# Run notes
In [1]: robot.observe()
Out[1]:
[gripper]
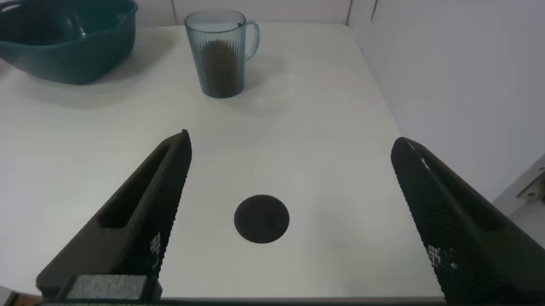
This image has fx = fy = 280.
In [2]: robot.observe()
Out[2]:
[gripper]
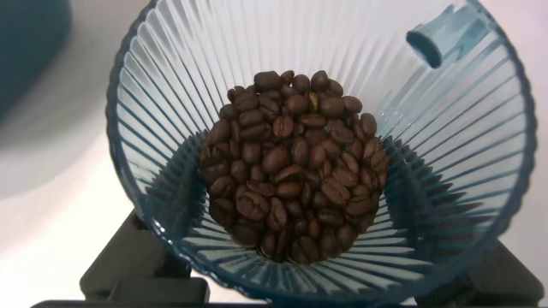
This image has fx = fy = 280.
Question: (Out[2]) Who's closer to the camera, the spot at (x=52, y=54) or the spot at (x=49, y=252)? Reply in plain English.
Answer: Should be the spot at (x=49, y=252).

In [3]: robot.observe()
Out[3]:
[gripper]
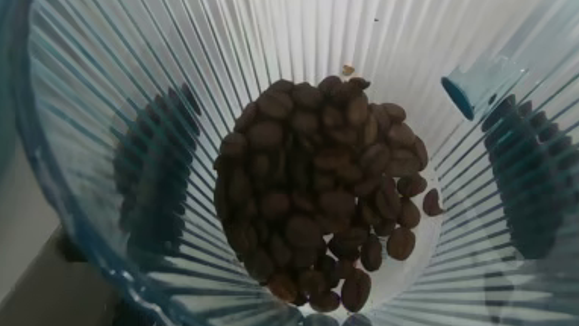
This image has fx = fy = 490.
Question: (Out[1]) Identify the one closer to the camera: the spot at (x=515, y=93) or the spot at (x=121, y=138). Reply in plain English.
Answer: Should be the spot at (x=515, y=93).

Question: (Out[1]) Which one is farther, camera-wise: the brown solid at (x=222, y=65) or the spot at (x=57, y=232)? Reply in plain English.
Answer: That's the brown solid at (x=222, y=65).

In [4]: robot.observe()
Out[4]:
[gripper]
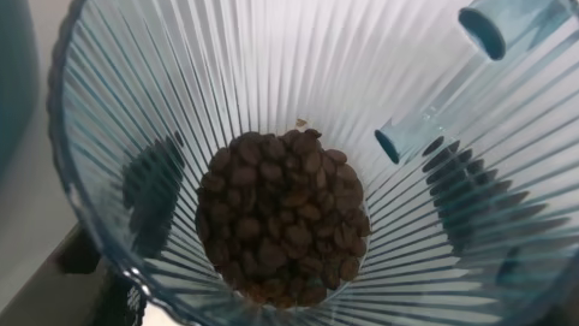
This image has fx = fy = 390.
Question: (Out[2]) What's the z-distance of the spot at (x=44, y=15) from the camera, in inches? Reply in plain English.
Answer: Maybe 7.0 inches.

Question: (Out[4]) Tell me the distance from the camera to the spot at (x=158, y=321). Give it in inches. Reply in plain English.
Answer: Around 5.5 inches.

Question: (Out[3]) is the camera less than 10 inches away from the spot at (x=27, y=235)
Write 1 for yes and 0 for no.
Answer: 1

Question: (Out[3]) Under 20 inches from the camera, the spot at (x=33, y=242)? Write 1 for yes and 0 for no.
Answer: 1

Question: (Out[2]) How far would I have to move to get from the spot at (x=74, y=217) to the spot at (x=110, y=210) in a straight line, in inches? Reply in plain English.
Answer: It's about 0.8 inches.

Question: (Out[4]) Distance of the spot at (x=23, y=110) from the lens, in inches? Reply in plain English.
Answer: It's 5.8 inches away.

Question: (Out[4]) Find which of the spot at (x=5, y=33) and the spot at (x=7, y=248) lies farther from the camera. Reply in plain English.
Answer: The spot at (x=7, y=248), I'd say.

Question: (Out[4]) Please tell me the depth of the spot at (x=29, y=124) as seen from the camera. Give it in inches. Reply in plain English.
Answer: Maybe 6.4 inches.

